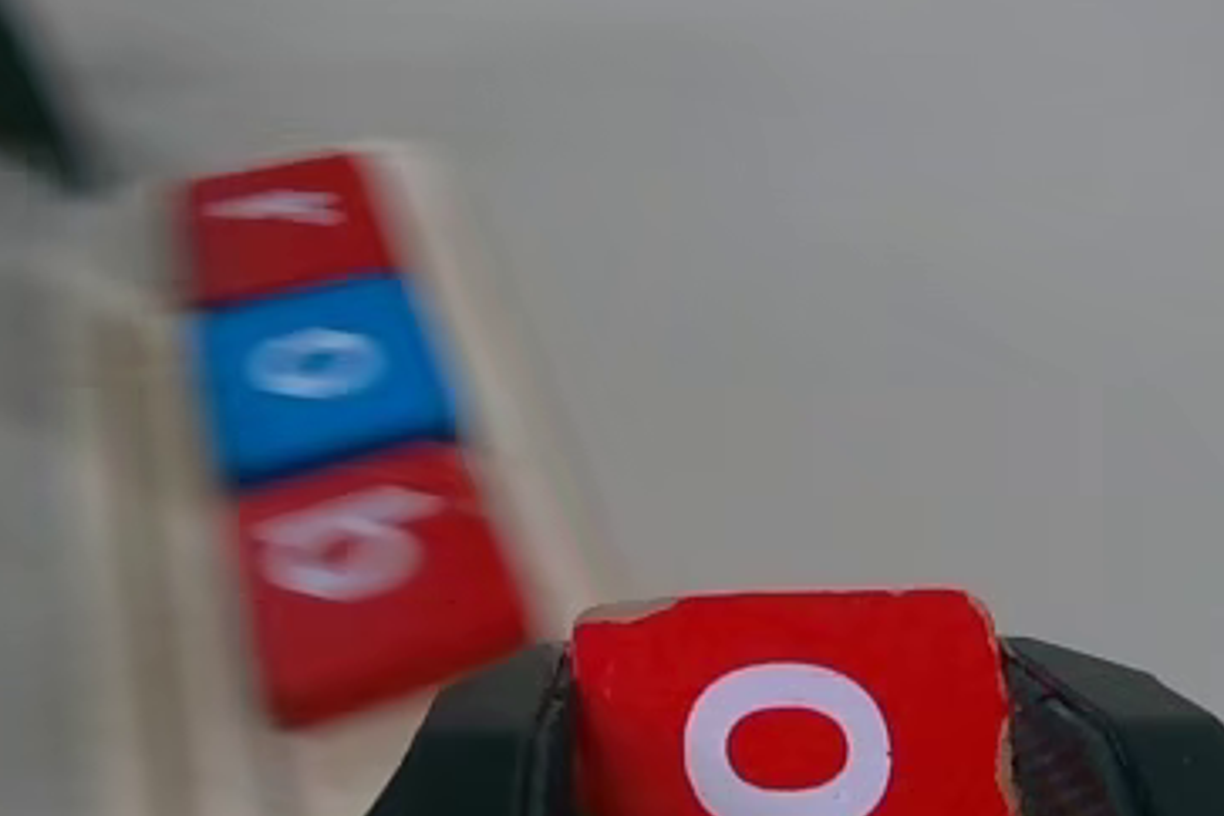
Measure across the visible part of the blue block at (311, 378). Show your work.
True size ≈ 2.8 cm
Endpoints: (209, 402), (429, 351)
Apparent size = √((429 - 209)² + (402 - 351)²) = 226 px
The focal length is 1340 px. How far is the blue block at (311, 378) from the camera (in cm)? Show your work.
Depth = focal length · true size / apparent size = 1340 · 2.8 / 226 = 16.6 cm
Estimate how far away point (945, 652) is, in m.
0.10
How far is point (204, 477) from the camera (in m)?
0.17
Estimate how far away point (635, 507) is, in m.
0.17
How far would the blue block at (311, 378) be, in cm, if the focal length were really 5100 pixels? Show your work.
Depth = focal length · true size / apparent size = 5100 · 2.8 / 226 = 63.2 cm
